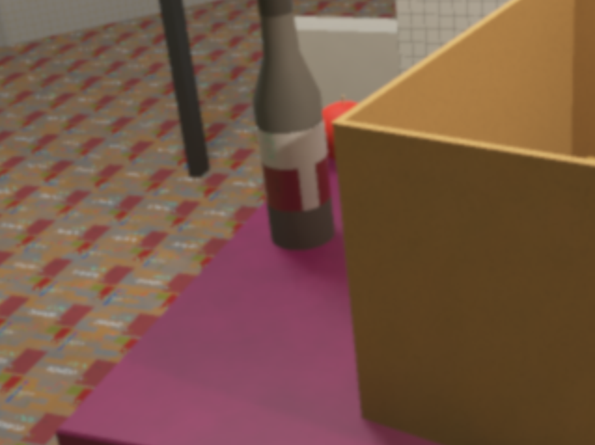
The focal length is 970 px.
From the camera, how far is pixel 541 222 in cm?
51.6

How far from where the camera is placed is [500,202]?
52.5 cm

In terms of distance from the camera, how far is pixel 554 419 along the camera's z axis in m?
0.573

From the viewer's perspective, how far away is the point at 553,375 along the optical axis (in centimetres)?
55.9

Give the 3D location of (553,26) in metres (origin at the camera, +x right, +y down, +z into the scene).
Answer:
(0.223, -0.170, 0.826)

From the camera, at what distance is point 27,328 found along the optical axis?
6.682ft

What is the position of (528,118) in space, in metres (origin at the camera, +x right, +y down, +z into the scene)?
(0.198, -0.089, 0.818)

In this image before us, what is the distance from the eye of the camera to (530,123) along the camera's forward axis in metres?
0.824

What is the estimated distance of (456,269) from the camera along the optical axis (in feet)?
1.851

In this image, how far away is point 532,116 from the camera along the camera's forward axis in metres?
0.824

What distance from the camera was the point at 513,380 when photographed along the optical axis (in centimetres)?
57.8
